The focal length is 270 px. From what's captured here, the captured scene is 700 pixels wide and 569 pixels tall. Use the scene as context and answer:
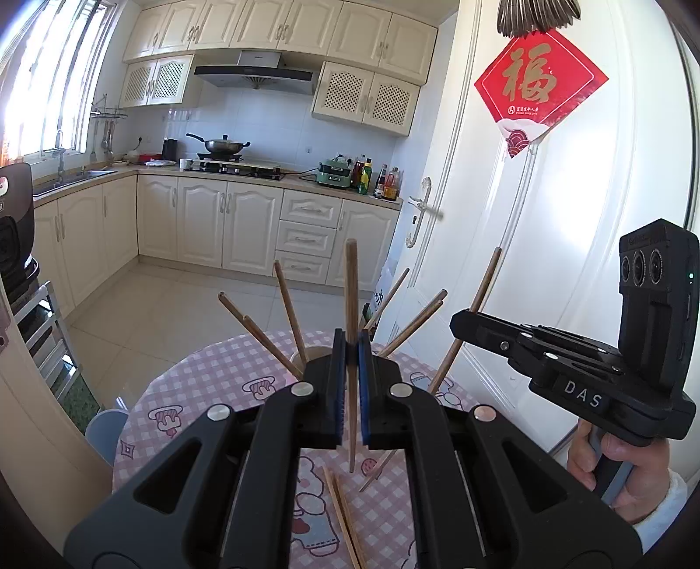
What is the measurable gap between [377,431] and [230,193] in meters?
1.86

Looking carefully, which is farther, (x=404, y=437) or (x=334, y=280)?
(x=334, y=280)

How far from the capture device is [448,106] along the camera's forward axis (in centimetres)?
72.2

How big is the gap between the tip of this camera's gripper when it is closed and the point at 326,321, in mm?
1612

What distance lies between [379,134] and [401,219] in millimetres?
845

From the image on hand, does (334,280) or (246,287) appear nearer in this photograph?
(246,287)

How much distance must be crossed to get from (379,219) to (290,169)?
89.9 cm

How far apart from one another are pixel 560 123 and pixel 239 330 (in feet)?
5.35

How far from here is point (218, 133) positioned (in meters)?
1.87

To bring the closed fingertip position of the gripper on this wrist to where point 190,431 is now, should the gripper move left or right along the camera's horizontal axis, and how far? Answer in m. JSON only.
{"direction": "left", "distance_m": 0.043}

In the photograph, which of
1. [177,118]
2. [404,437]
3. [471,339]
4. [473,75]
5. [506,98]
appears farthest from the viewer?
[177,118]

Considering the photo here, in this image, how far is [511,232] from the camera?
513mm

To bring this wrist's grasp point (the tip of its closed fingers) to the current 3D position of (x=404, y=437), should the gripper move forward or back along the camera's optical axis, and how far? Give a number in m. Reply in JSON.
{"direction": "back", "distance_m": 0.066}

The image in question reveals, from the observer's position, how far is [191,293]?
1.59m

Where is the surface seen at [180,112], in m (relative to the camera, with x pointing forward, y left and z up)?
(1.727, 1.516, 1.392)

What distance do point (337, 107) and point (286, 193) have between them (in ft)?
2.44

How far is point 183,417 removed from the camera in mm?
261

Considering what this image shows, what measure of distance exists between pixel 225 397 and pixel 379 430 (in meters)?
0.34

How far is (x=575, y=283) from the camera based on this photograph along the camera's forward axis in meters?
0.35

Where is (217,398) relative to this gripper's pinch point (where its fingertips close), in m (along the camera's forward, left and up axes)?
(0.180, 0.188, -0.144)

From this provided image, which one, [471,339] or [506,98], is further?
[506,98]

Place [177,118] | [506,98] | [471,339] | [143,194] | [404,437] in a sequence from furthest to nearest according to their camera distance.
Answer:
[177,118] > [143,194] > [506,98] > [471,339] > [404,437]

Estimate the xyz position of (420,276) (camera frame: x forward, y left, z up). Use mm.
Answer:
(866, -221, -22)

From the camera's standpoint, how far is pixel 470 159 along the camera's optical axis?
0.65 meters

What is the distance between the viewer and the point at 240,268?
1888 mm

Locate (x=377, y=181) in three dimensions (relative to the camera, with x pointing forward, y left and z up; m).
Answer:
(1.910, -0.186, 0.646)

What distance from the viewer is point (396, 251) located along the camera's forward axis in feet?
5.50
